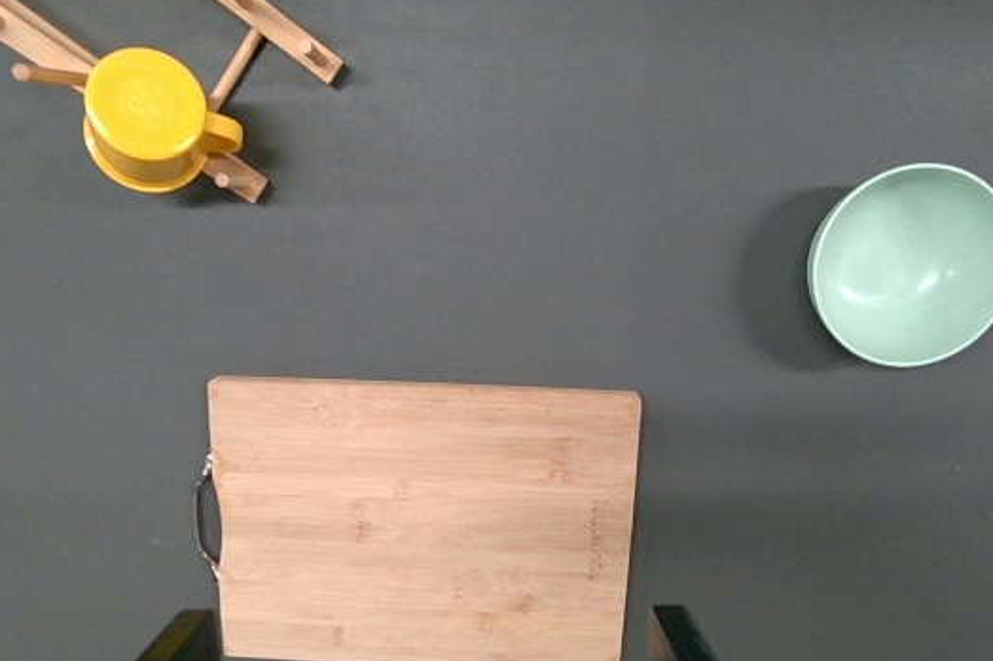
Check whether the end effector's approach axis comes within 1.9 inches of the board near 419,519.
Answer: No
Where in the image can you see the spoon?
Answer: This image doesn't seem to have a spoon in it.
